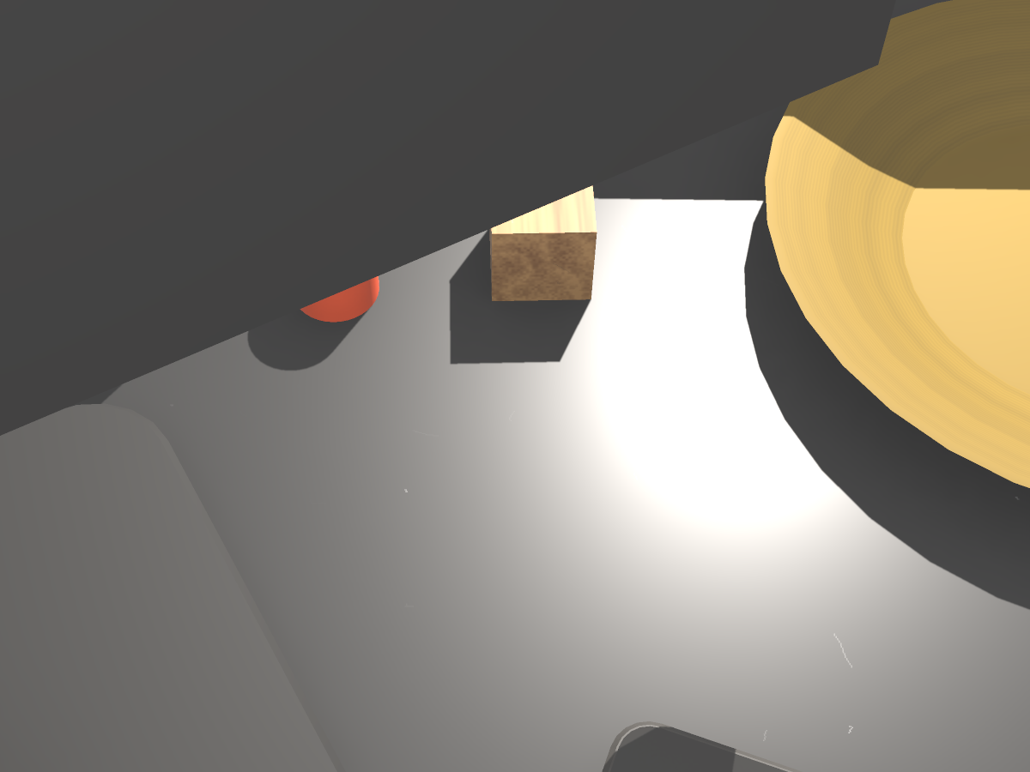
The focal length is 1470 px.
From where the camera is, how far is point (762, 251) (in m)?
0.47

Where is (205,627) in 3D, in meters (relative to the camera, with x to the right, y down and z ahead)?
(-0.079, 0.061, 0.373)

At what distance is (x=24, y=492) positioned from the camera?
397 millimetres

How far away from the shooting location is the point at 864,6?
0.32 metres

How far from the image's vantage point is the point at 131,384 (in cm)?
43.1

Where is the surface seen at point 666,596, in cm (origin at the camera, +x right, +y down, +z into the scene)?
(4.0, 5.6, 39.2)

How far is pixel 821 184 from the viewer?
460 millimetres

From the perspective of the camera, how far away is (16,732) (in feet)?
1.17

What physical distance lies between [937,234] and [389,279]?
6.83 inches

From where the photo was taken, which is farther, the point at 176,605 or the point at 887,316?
the point at 887,316

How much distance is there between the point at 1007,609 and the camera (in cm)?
39.0

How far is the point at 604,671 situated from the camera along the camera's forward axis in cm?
37.9

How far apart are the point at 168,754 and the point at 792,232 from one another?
23.2 centimetres

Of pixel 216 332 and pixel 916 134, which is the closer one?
pixel 216 332

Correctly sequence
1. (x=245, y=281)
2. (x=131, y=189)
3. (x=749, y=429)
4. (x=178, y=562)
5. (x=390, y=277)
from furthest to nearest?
(x=390, y=277) → (x=749, y=429) → (x=178, y=562) → (x=245, y=281) → (x=131, y=189)

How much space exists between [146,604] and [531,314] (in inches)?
5.72

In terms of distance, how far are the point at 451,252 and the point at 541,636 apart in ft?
0.45
